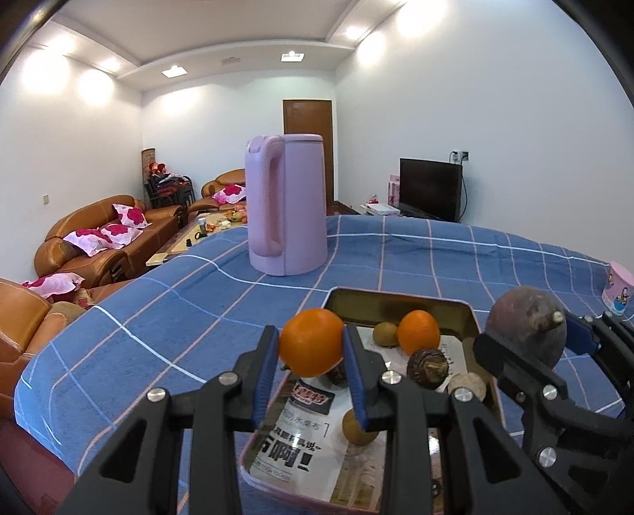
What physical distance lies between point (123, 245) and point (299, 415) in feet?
7.677

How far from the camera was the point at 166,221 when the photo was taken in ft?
8.245

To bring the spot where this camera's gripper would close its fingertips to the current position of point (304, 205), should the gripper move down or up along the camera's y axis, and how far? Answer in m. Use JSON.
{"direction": "up", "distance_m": 0.129}

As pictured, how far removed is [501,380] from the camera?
0.068 metres

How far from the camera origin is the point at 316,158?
329 mm

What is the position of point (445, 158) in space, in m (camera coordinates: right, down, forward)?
(1.066, -0.889, 1.546)

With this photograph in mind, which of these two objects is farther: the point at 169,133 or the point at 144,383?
the point at 169,133

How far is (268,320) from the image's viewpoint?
0.273m

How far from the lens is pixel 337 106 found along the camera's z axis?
356.5 centimetres

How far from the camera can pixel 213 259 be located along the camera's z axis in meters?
0.372

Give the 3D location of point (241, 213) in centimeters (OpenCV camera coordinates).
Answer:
(-58.3, -49.0, 198.3)

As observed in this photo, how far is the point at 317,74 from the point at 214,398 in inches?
190.52

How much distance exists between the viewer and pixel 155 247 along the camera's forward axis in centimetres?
207.8

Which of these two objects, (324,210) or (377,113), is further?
(377,113)

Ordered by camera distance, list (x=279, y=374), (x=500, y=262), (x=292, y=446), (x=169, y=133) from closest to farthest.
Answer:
1. (x=292, y=446)
2. (x=279, y=374)
3. (x=500, y=262)
4. (x=169, y=133)

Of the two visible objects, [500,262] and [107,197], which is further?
[107,197]

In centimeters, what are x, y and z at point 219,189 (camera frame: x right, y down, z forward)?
(-135.9, -123.2, 333.1)

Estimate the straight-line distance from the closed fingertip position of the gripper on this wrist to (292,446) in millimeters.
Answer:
84

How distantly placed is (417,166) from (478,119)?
688 mm

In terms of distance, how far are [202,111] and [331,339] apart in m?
4.510

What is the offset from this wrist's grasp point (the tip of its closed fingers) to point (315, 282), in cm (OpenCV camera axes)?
(0.8, -1.8, 21.9)

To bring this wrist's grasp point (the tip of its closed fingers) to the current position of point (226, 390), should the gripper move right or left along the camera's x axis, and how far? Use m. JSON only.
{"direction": "left", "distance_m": 0.028}

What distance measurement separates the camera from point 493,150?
1059 mm

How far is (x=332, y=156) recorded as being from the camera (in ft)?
13.214

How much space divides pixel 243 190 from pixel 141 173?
2.044 meters

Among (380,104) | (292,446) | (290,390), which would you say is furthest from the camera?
(380,104)

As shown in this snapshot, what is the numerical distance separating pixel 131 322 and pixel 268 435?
20.8cm
